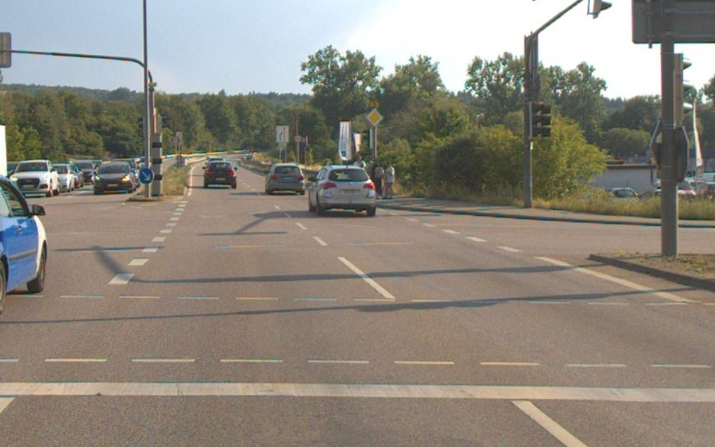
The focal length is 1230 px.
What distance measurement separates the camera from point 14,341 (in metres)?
10.7

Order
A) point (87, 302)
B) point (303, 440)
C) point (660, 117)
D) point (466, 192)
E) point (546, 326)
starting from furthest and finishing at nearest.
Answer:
1. point (466, 192)
2. point (660, 117)
3. point (87, 302)
4. point (546, 326)
5. point (303, 440)

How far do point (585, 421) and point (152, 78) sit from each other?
1674 inches

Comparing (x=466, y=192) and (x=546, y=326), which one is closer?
(x=546, y=326)

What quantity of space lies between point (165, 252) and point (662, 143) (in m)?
8.82

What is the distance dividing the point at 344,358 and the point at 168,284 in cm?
654

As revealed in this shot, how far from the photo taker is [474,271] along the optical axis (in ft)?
60.7

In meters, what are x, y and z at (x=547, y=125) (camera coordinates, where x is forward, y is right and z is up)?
(41.69, 6.34, 3.14)

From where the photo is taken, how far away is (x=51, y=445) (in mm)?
6712

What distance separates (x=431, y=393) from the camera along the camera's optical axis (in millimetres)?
8562

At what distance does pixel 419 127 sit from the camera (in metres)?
58.0

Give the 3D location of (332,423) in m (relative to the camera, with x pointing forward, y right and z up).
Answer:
(7.45, -0.15, -1.14)

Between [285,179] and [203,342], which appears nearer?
[203,342]

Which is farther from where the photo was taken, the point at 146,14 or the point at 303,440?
the point at 146,14

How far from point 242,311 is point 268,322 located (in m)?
0.95

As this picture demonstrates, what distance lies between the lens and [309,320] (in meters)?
12.6

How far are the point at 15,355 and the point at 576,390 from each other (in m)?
4.47

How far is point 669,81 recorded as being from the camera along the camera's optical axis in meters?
21.3

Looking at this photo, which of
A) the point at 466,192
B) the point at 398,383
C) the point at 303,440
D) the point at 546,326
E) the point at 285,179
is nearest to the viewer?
the point at 303,440

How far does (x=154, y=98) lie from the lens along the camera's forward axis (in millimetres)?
48630

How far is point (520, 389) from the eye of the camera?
883 cm

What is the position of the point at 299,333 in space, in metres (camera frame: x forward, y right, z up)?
(11.49, -0.54, -0.98)

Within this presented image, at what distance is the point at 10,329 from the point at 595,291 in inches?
307
